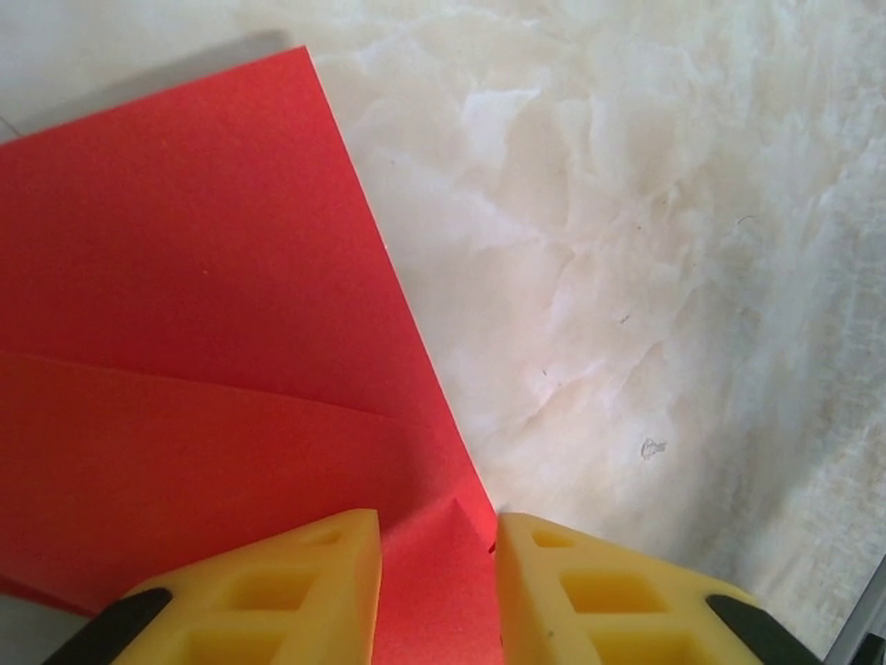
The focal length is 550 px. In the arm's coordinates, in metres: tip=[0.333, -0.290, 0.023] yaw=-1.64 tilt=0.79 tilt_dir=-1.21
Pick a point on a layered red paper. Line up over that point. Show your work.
Layered red paper: at (219, 381)
Where the gripper would land: (424, 527)
Gap right in the image ≈ -0.032 m
Gap up in the image ≈ 0.032 m
Image right, in the arm's axes = (cos(yaw), sin(yaw)) = (cos(-1.64), sin(-1.64)) = (-0.069, -0.998)
Image up, in the arm's axes = (-sin(yaw), cos(yaw)) = (0.998, -0.069)
Move = gap right × image right + gap up × image up = -0.032 × (-0.069, -0.998) + 0.032 × (0.998, -0.069) = (0.034, 0.030) m
New position = tip + move = (0.333, -0.290) + (0.034, 0.030) = (0.367, -0.260) m
Length of the move = √(0.034² + 0.030²) = 0.045 m
Lined up before the move (within 0.02 m)? 0.045 ≥ 0.02, so no
